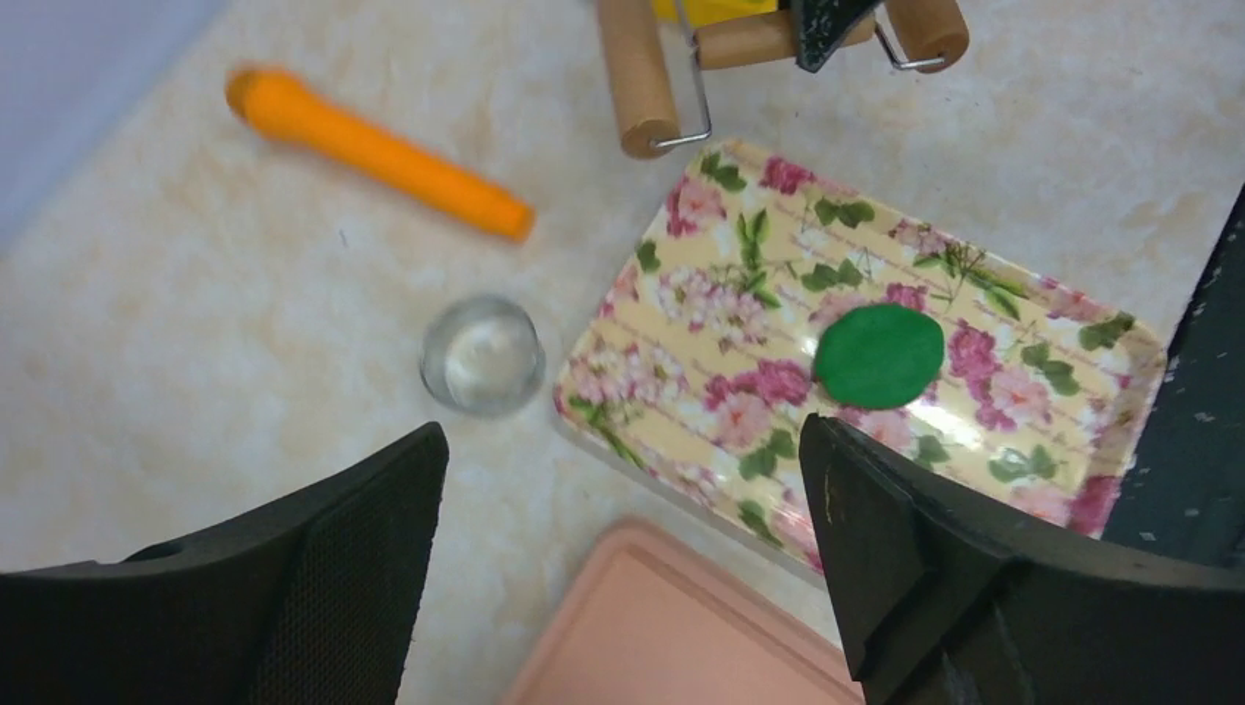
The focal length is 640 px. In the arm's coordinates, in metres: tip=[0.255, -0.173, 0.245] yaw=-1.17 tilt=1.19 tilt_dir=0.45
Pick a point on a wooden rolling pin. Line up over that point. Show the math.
Wooden rolling pin: at (745, 40)
Where the gripper would land: (682, 509)
Gap right in the picture ≈ 0.043 m
Gap up in the picture ≈ 0.221 m
Picture right, in the arm's axes = (cos(yaw), sin(yaw)) = (cos(-1.17), sin(-1.17)) = (0.390, -0.921)
Picture up, in the arm's axes = (-sin(yaw), cos(yaw)) = (0.921, 0.390)
Move = gap right × picture right + gap up × picture up = 0.043 × (0.390, -0.921) + 0.221 × (0.921, 0.390) = (0.220, 0.047) m
Goal = tip + move = (0.255, -0.173) + (0.220, 0.047) = (0.475, -0.126) m
Distance to move = √(0.220² + 0.047²) = 0.225 m
Lined up already (within 0.02 m)? 0.225 ≥ 0.02, so no
